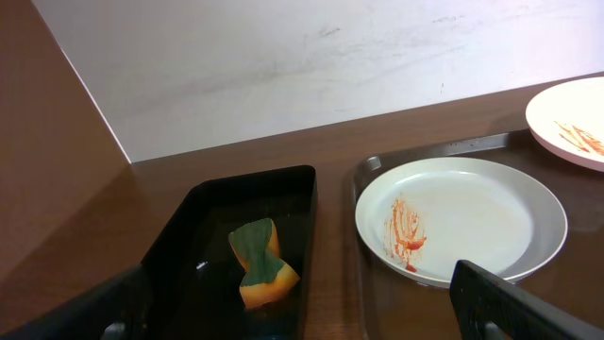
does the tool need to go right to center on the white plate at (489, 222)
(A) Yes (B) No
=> A
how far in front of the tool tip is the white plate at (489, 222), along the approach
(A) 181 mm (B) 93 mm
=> A
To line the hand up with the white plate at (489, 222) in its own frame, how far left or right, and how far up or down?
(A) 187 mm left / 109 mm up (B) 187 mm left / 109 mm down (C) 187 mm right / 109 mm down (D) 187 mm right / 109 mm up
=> C
